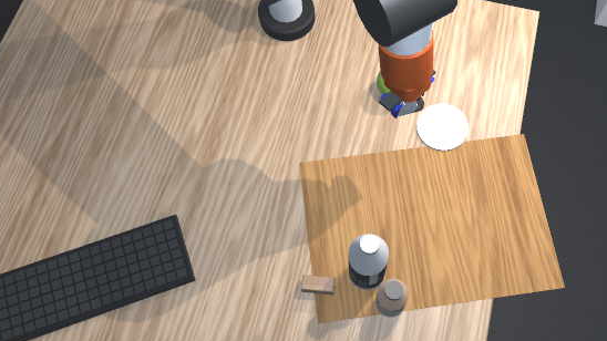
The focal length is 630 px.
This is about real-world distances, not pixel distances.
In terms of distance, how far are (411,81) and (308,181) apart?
1.326 feet

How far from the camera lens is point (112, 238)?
117.2 centimetres

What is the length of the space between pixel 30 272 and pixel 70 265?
6.8 centimetres

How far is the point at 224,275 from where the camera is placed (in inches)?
45.05

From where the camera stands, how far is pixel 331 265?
3.725 ft

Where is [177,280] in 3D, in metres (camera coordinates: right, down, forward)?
(-0.219, 0.194, 1.132)

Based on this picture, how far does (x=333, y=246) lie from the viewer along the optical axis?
1.149 meters

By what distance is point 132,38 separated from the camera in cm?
135.4

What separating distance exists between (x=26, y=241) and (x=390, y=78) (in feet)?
2.472

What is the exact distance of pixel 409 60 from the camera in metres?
0.811

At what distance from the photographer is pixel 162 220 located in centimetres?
117.8

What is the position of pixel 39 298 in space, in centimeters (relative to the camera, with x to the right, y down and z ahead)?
(-45.5, 22.2, 113.6)

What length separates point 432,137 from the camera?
47.78 inches
